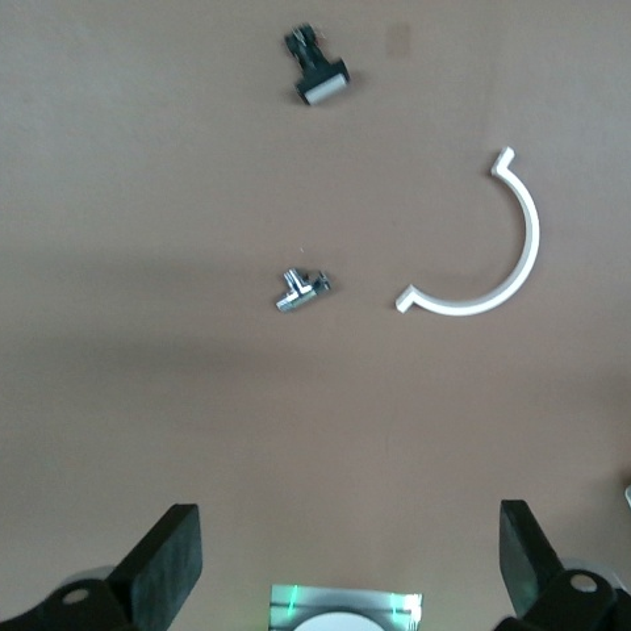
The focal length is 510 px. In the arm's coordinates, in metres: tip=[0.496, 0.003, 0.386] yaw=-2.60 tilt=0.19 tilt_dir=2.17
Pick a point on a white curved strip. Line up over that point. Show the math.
White curved strip: pixel (412, 296)
Spot straight below the gripper: (370, 279)
Gap right in the image ~ 0.043 m
Gap up in the image ~ -0.015 m
Image right, in the arm's axes = (cos(yaw), sin(yaw)) = (cos(-2.60), sin(-2.60)) = (-0.857, -0.516)
Image up, in the arm's axes = (-sin(yaw), cos(yaw)) = (0.516, -0.857)
Move = gap right * image right + gap up * image up = 0.043 * (-0.857, -0.516) + (-0.015) * (0.516, -0.857) = (-0.045, -0.009) m
New position = tip + move = (0.496, 0.003) + (-0.045, -0.009) = (0.451, -0.006) m
Distance to move = sqrt((-0.045)**2 + (-0.009)**2) = 0.046 m
Already lined up (within 0.02 m)? 0.046 >= 0.02, so no
